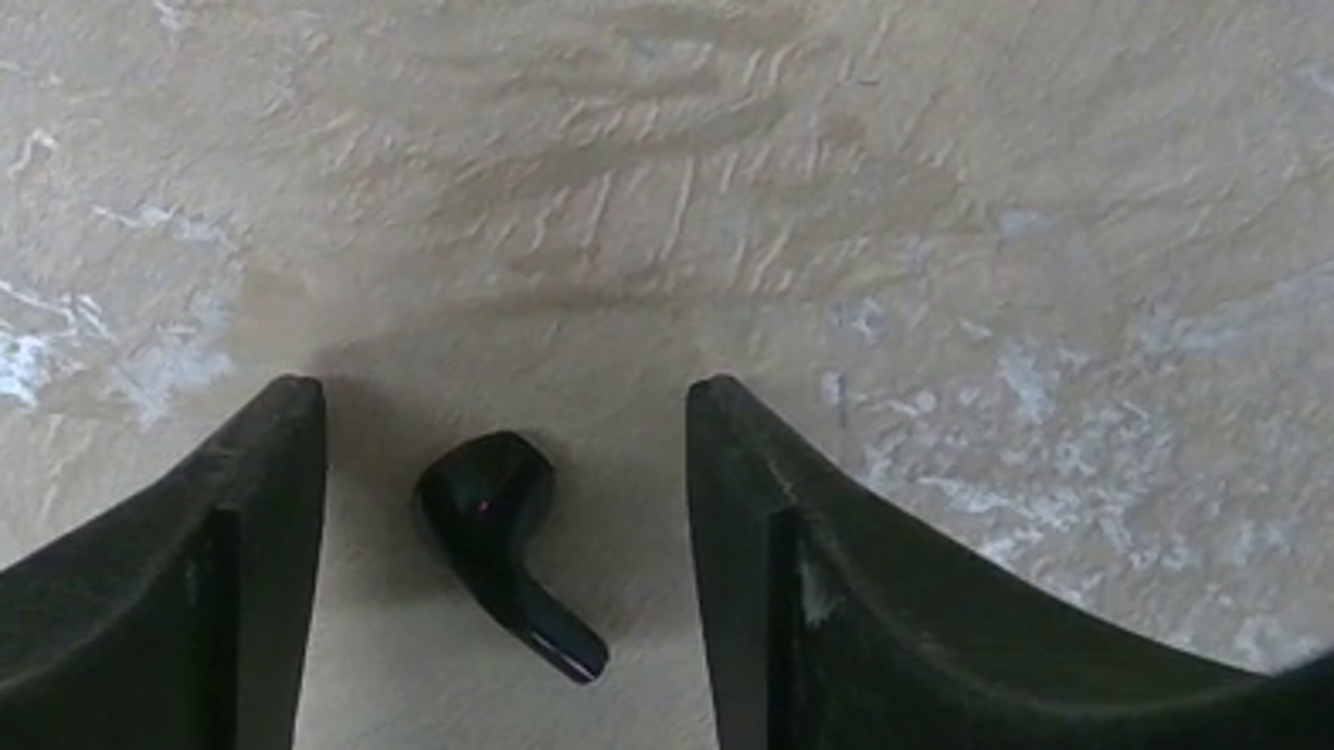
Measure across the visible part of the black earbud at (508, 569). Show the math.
Real size ≈ 2.7 cm
Opposite edges: (469, 439), (533, 653)
Apparent size = √((533 − 469)² + (653 − 439)²) = 223 px
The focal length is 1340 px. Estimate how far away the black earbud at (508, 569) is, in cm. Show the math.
Depth = focal length × real size / apparent size = 1340 × 2.7 / 223 = 16.2 cm
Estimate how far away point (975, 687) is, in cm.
6.5
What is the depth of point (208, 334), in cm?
15.2
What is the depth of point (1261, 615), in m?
0.16
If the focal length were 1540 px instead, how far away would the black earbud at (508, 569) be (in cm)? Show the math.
Depth = focal length × real size / apparent size = 1540 × 2.7 / 223 = 18.6 cm
